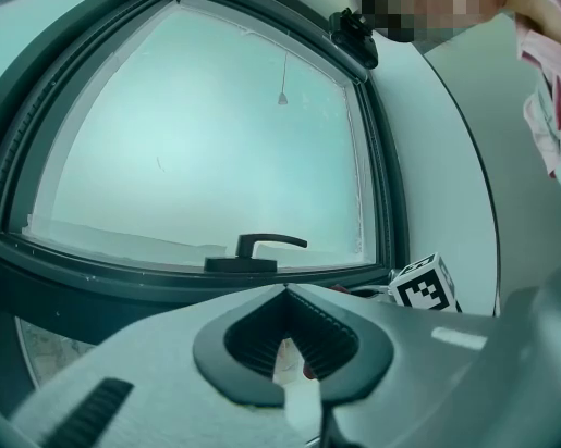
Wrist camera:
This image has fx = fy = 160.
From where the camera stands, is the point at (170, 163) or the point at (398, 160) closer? The point at (170, 163)
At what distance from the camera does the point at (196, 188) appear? ~0.26 m
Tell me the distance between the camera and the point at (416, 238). ~0.42 m
